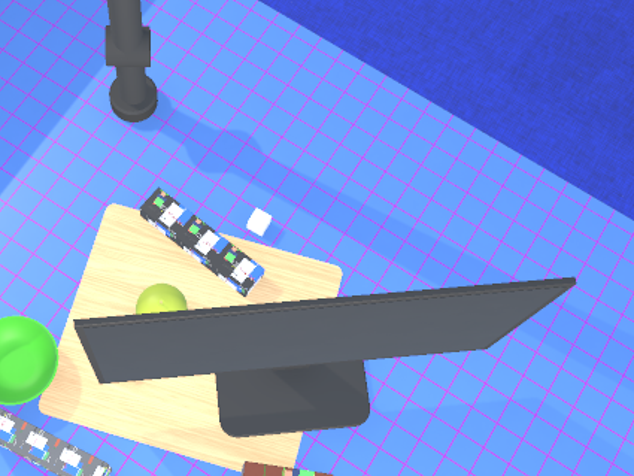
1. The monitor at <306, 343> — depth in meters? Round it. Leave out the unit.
1.2
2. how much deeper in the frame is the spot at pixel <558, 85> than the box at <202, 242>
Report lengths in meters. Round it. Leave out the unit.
1.1
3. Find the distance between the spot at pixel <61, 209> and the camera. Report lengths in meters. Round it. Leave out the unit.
1.5
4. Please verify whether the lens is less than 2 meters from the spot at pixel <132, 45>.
yep
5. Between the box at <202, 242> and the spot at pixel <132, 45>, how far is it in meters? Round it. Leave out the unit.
0.3
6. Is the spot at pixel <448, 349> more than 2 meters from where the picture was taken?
nope
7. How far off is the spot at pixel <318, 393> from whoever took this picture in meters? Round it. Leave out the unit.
1.4
